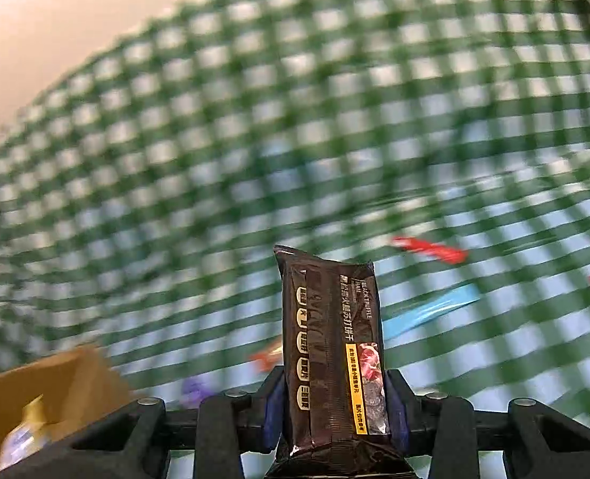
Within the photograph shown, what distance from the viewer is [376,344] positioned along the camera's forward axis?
0.126 metres

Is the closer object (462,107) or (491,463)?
(491,463)

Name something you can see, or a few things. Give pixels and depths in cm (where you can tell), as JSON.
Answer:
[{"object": "cloth", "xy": [234, 114], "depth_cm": 57.4}, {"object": "cardboard box", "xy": [74, 380]}, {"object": "yellow bar", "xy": [24, 435]}, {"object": "red stick", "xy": [429, 249], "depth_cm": 48.6}, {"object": "dark brown bar", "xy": [333, 347], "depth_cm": 12.3}, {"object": "blue packet", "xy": [434, 311], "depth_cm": 40.1}]

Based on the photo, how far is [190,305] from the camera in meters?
0.598

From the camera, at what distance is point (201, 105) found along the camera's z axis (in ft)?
1.893

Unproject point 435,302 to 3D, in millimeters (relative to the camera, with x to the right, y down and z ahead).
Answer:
(152, 67, 410)

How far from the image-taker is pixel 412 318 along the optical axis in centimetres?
40.7

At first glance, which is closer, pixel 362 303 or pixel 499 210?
pixel 362 303

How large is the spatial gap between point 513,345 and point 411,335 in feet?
0.354

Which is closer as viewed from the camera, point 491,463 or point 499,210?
point 491,463

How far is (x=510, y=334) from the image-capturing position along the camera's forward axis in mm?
335

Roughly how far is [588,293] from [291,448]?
38.2 cm

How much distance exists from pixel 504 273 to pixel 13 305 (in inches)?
31.93

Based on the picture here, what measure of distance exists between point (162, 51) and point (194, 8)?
85 mm

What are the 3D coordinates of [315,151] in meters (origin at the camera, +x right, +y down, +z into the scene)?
(0.028, -0.130, 0.576)

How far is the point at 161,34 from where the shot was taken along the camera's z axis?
556 mm

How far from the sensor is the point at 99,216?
0.645 m

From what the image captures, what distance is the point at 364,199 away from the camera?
1.895ft
